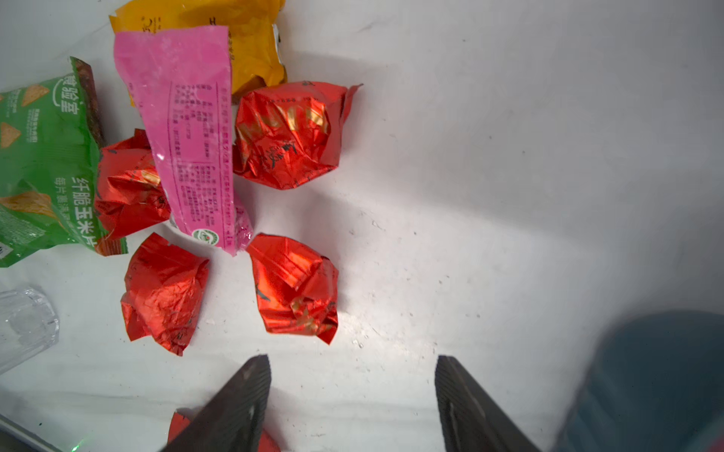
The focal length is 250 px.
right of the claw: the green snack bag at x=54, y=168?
No

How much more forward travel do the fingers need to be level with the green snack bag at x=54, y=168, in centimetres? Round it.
11 cm

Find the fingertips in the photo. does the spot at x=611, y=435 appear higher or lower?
Lower

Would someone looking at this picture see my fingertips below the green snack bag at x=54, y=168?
Yes

